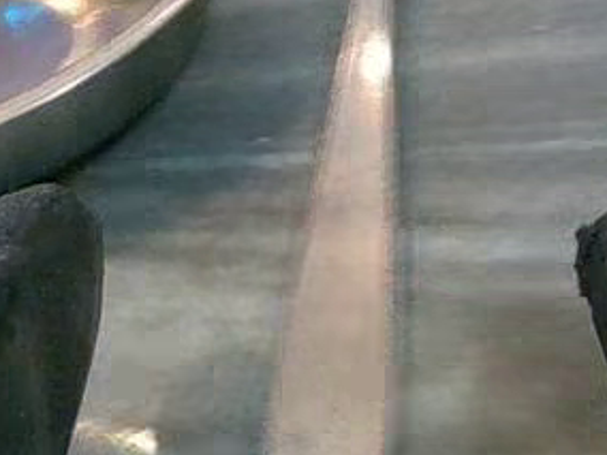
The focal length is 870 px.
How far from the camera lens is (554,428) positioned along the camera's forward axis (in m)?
0.104

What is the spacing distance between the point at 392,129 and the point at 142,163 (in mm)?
46

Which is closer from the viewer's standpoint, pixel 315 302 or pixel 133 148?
pixel 315 302

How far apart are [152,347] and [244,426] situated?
2.1 centimetres

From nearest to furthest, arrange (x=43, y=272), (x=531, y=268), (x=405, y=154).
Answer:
1. (x=43, y=272)
2. (x=531, y=268)
3. (x=405, y=154)

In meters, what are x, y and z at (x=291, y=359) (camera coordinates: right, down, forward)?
(-0.002, 0.018, 0.119)

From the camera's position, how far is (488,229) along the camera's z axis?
129 millimetres

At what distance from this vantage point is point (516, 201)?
0.433ft

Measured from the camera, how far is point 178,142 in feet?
0.524

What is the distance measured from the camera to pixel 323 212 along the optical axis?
136 millimetres

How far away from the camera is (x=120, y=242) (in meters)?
0.144

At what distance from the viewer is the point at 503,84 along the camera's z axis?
0.500 feet

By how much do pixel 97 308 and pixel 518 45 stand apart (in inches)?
3.74

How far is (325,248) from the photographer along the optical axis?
0.131 m

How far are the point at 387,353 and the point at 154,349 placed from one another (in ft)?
0.112

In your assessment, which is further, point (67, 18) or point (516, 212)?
point (67, 18)

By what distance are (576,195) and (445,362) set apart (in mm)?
36

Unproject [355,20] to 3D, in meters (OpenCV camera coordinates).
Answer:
(0.010, -0.041, 0.170)

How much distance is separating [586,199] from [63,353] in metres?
0.081

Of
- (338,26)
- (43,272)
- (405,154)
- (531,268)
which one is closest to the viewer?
(43,272)

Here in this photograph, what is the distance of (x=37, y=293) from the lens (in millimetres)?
77

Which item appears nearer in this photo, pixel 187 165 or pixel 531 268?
pixel 531 268

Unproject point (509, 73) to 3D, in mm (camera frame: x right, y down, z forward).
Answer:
(36, -28, 154)
